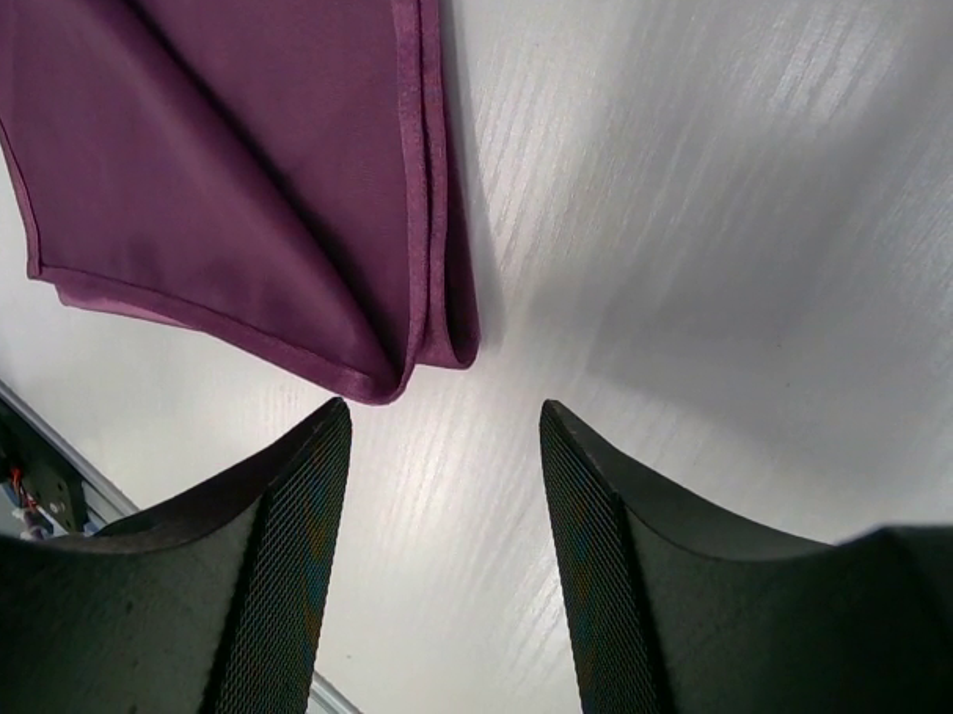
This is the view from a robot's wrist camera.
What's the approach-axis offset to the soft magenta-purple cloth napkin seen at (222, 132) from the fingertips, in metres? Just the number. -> 0.092
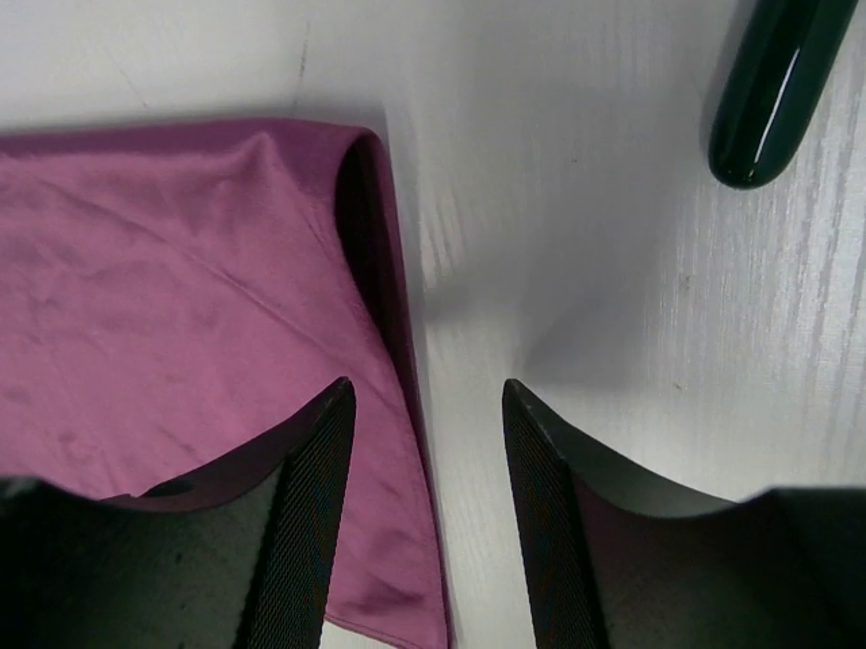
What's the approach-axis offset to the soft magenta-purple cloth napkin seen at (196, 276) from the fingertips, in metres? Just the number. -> 0.054
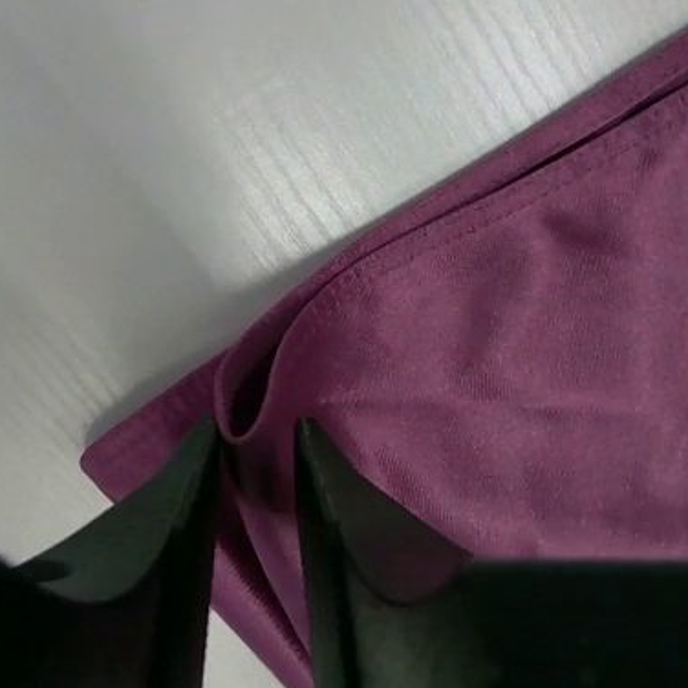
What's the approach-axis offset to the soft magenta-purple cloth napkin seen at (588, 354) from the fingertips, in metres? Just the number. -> 0.036
